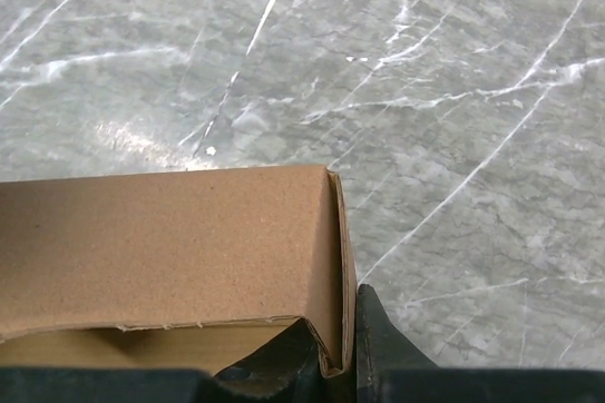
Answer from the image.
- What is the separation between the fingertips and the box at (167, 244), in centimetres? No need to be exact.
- 7 centimeters
